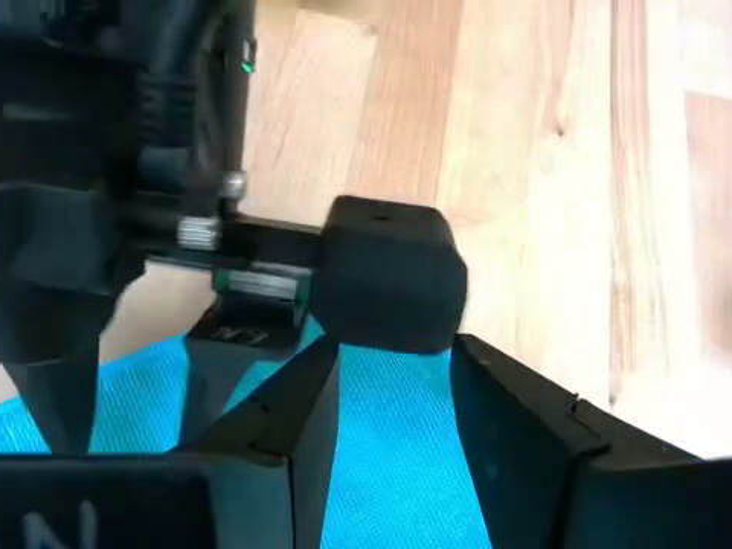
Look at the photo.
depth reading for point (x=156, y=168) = 8.7 cm
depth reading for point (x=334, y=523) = 19.1 cm
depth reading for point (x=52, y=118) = 7.8 cm
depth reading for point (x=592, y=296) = 24.9 cm
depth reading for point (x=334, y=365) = 9.1 cm
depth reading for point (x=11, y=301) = 7.3 cm
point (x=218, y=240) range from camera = 12.9 cm
